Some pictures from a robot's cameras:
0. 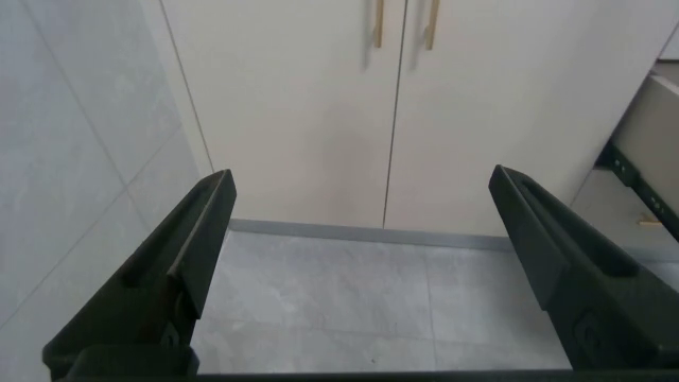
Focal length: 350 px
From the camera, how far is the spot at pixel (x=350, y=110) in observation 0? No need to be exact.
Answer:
0.69 meters.
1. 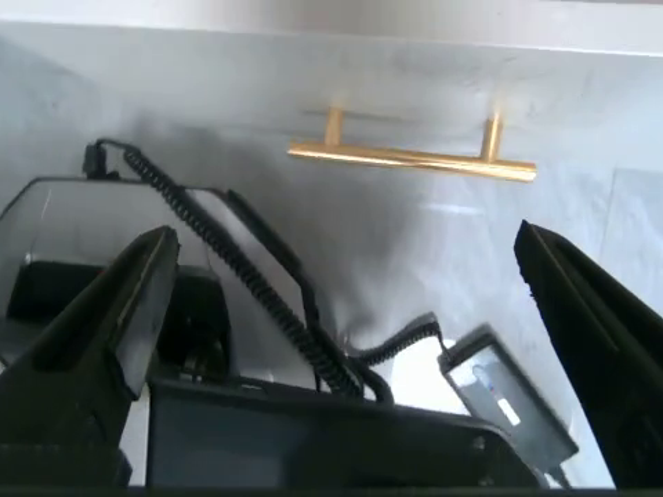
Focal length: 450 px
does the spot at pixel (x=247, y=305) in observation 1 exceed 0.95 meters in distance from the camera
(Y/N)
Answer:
N.
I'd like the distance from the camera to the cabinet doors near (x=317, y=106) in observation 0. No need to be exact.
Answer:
0.69 meters.
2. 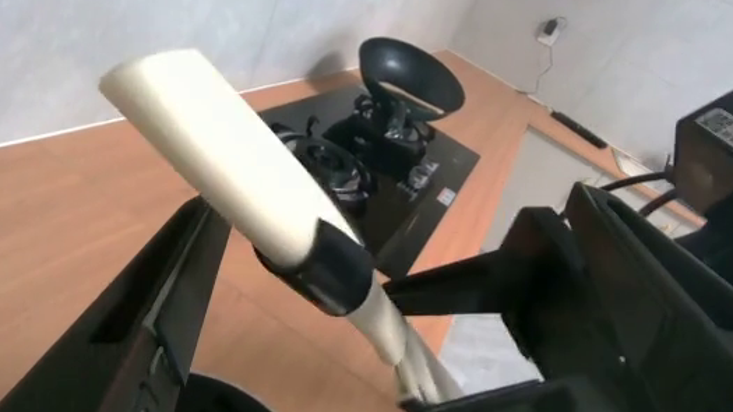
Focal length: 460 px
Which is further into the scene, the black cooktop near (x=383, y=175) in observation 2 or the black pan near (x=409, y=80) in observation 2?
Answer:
The black pan.
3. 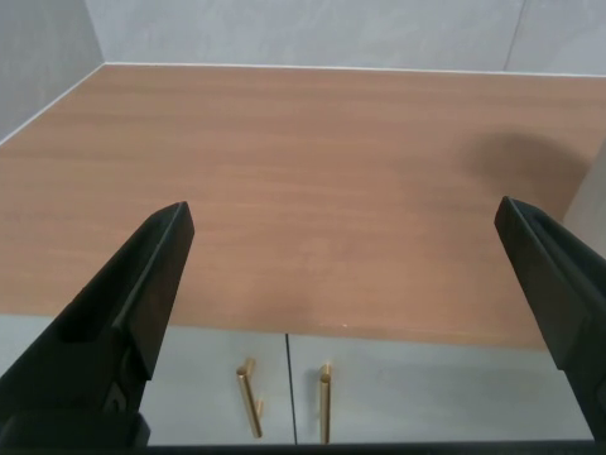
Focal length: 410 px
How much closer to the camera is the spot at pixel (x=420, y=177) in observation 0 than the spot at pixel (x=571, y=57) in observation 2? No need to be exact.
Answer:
1.13 meters.
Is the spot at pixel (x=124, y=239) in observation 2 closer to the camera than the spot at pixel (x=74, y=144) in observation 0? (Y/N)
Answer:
N.
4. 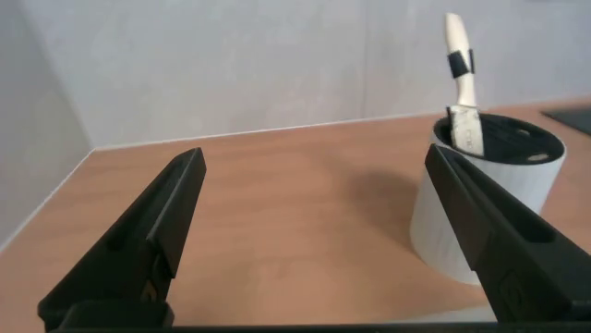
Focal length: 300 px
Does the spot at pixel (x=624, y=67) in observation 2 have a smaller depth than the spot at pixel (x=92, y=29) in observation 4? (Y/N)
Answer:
N.
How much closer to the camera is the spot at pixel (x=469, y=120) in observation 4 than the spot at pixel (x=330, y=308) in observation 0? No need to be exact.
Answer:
0.50 meters.
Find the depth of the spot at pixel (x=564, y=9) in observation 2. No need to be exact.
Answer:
1.87 meters.
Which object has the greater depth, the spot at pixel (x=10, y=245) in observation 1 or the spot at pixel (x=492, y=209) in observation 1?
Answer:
The spot at pixel (x=492, y=209) in observation 1.
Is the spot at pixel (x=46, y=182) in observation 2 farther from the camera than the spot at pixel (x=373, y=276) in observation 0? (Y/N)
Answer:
N.
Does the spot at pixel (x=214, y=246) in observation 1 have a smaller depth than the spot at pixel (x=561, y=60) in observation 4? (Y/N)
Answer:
Y.
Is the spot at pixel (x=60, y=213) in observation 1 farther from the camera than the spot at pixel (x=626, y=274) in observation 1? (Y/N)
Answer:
N.
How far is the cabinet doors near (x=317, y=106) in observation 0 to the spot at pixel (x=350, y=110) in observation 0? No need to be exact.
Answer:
0.07 meters.
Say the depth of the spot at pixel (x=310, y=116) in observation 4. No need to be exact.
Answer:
0.90 meters.
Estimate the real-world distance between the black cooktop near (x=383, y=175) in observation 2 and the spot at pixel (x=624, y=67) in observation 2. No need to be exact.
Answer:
1.46 meters.
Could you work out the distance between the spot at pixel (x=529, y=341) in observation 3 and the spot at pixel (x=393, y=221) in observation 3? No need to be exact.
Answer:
0.18 meters.
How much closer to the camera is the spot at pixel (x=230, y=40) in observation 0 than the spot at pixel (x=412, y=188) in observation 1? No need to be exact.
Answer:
0.11 meters.
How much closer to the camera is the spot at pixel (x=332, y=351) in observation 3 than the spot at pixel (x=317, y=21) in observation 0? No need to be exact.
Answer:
0.19 meters.
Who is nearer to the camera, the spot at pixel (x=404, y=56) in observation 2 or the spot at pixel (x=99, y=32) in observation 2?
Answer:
The spot at pixel (x=99, y=32) in observation 2.
